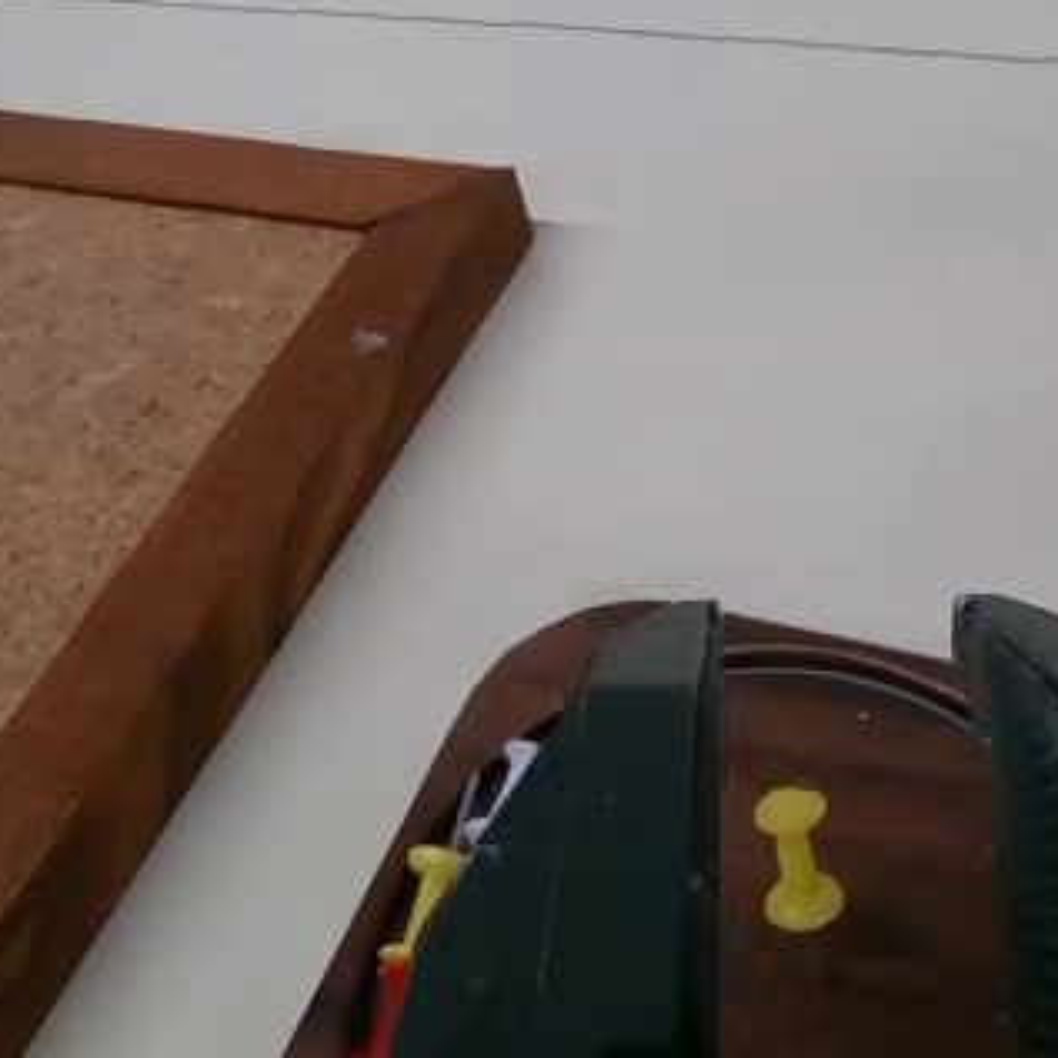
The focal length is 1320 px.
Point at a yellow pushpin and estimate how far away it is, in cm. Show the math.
Location: (802, 899)
Edges: (792, 790), (807, 930)
Span in pixels = √((807 − 792)² + (930 − 790)²) = 141 px
Physical span ≈ 1.4 cm
Distance = focal length × physical span ÷ span in pixels = 1320 × 1.4 ÷ 141 = 13.1 cm
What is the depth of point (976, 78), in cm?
24.5
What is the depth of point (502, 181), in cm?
22.0
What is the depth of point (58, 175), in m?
0.245
